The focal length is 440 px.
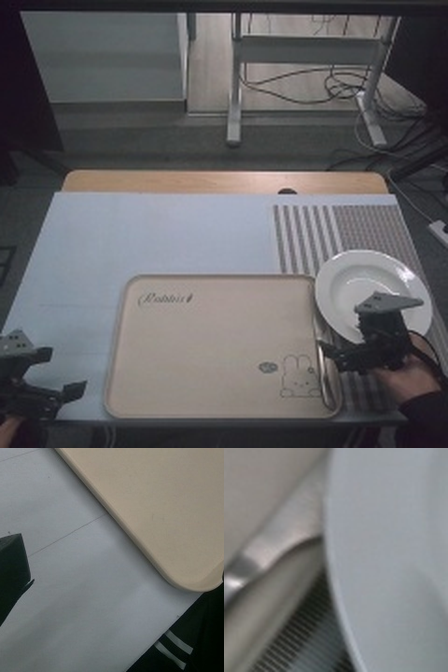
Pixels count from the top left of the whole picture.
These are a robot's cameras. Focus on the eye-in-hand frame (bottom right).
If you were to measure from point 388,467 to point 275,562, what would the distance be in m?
0.049

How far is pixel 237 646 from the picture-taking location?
0.138 m

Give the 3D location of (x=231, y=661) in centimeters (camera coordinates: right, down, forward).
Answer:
(-3.3, 3.1, 13.7)

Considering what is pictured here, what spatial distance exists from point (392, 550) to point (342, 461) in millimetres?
30

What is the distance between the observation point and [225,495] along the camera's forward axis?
15.6 centimetres

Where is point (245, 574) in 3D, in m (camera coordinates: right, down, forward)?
(-0.031, 0.005, 0.147)

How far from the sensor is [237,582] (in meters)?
0.146

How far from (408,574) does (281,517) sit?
54mm

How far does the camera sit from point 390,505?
0.421 ft

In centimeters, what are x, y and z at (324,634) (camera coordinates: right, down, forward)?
(-0.4, 2.4, 14.4)

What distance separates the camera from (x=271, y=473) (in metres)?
0.162

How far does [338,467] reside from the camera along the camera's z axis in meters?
0.127

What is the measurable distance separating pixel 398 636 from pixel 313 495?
0.217ft

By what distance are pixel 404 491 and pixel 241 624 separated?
2.59 inches

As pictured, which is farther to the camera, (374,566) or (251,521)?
(251,521)

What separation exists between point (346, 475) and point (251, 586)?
0.163 feet

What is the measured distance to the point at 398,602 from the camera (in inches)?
4.68

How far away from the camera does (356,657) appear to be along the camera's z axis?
0.361ft

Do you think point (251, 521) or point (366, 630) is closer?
point (366, 630)

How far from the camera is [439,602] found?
0.123 m
